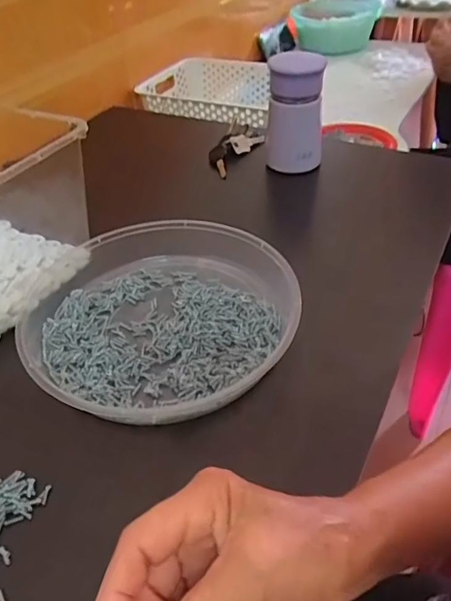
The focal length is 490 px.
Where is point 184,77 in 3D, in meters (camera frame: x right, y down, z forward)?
(-0.089, -0.489, 1.086)

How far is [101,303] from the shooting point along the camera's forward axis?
1.548 feet

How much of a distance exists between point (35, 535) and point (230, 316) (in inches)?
8.83

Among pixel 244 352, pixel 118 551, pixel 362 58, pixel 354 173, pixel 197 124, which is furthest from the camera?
pixel 362 58

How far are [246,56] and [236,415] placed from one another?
1.448 m

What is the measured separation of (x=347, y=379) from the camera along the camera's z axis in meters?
0.396

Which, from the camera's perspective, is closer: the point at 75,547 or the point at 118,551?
the point at 118,551

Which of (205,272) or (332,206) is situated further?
(332,206)

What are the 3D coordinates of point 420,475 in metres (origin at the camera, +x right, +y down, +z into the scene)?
(0.111, 0.099, 0.280)

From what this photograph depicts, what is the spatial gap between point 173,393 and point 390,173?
456mm

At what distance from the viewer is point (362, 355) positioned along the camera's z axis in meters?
0.406

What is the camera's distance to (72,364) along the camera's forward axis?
41.6cm

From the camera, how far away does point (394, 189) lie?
0.695 meters

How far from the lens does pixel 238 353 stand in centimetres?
41.2

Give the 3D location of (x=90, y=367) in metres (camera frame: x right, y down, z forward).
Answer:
(-0.112, 0.056, 0.410)

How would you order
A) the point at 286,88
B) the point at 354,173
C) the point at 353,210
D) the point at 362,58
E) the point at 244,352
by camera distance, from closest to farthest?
the point at 244,352 < the point at 286,88 < the point at 354,173 < the point at 353,210 < the point at 362,58

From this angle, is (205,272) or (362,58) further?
(362,58)

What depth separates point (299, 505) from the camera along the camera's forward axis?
23.0 centimetres

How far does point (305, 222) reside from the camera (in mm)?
776

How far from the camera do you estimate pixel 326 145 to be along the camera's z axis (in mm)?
635

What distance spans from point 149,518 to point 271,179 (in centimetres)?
55.8

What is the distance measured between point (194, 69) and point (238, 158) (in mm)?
477

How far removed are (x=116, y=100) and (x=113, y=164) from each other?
0.647ft
